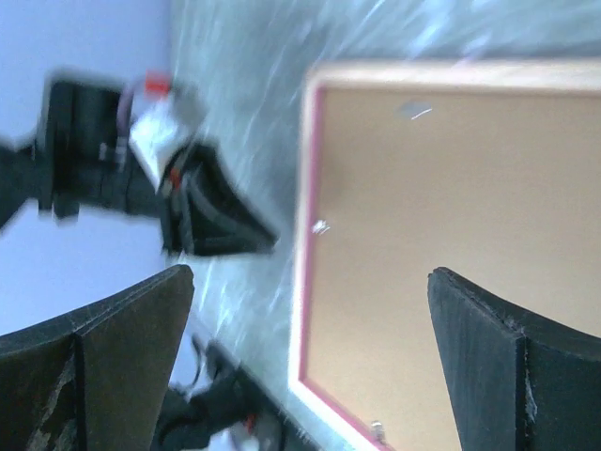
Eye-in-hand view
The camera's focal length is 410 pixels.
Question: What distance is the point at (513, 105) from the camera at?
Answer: 23.9 cm

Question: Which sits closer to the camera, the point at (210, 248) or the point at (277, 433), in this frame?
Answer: the point at (210, 248)

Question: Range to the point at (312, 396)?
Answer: 43.0 cm

